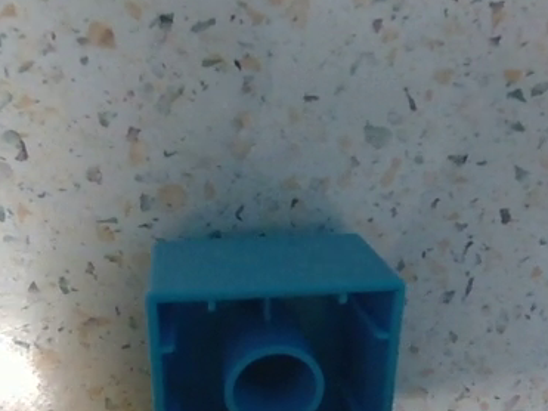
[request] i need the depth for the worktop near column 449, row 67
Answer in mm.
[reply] 90
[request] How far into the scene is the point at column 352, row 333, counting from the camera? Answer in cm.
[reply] 8
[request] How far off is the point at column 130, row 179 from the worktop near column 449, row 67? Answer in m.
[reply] 0.05
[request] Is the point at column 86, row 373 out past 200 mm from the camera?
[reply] No.
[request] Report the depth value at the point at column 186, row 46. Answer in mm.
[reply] 83
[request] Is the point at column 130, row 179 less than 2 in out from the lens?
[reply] No.
